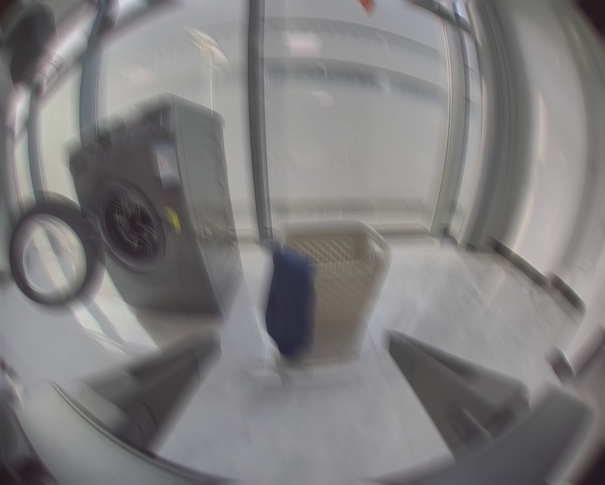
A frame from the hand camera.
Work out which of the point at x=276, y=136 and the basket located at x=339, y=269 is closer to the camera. The basket located at x=339, y=269.
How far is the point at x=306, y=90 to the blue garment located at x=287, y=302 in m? Approximately 1.231m.
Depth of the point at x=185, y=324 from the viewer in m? Approximately 0.687m.
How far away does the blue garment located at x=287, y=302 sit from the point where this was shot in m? Approximately 0.523m.
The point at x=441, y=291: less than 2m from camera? Yes.
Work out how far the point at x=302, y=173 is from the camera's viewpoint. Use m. Approximately 1.220m.
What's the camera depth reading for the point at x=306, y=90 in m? Approximately 0.953m.
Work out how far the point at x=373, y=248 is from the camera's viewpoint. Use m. Approximately 0.705m.
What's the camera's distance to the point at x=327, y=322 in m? Approximately 0.675m.
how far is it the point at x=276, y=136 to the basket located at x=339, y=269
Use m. Approximately 0.986m.
